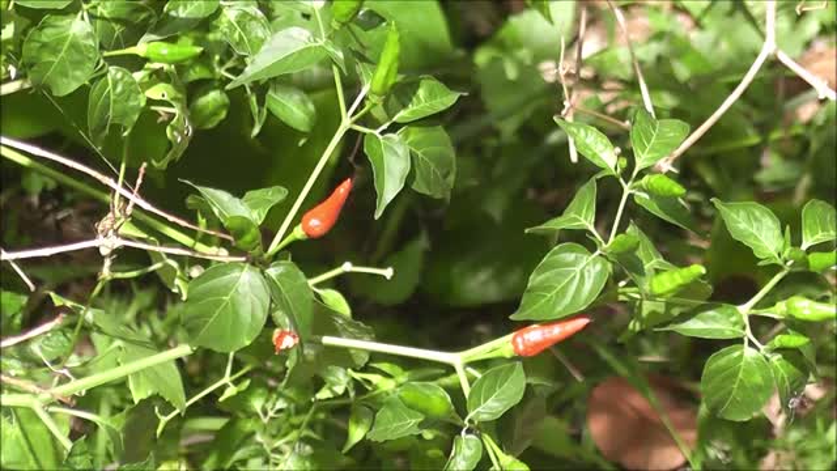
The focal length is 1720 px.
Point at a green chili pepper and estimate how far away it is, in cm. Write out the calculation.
Location: (161, 51)
Opposite edges: (105, 52), (202, 51)
Span in pixels = sqrt((202 - 105)^2 + (52 - 51)^2) = 97 px
Actual span: about 2.8 cm
Depth = focal length * actual span / span in pixels = 1720 * 2.8 / 97 = 49.6 cm
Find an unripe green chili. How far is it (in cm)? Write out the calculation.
Location: (386, 64)
Opposite edges: (378, 96), (394, 24)
Span in pixels = sqrt((394 - 378)^2 + (96 - 24)^2) = 74 px
Actual span: about 2.1 cm
Depth = focal length * actual span / span in pixels = 1720 * 2.1 / 74 = 48.8 cm
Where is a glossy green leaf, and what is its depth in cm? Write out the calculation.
Location: (283, 56)
Opposite edges: (226, 87), (317, 41)
Span in pixels = sqrt((317 - 226)^2 + (87 - 41)^2) = 102 px
Actual span: about 2.9 cm
Depth = focal length * actual span / span in pixels = 1720 * 2.9 / 102 = 48.9 cm
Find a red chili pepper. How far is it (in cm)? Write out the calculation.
Location: (546, 335)
Opposite edges: (513, 346), (589, 319)
Span in pixels = sqrt((589 - 513)^2 + (346 - 319)^2) = 81 px
Actual span: about 2.3 cm
Depth = focal length * actual span / span in pixels = 1720 * 2.3 / 81 = 48.8 cm
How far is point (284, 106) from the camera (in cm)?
54.5
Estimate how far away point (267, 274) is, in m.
0.479
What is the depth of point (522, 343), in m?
0.493
